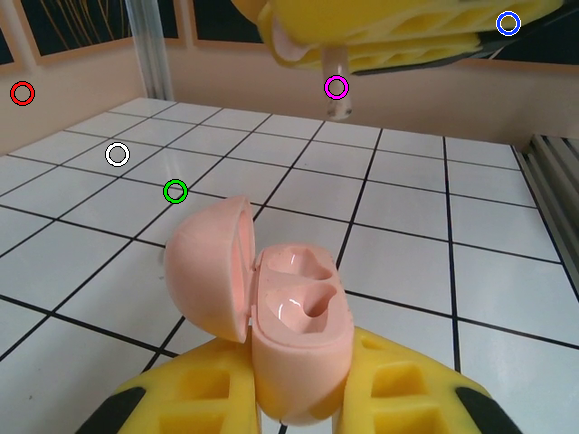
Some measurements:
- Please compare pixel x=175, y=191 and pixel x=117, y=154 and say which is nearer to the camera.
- Going with pixel x=175, y=191.
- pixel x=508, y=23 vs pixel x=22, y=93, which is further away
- Pixel x=22, y=93, I'd say.
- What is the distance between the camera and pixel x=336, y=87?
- Depth: 8.2 cm.
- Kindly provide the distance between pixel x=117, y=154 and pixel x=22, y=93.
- 16.7 cm
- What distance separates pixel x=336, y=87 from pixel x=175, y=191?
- Best guess: 37.9 cm.
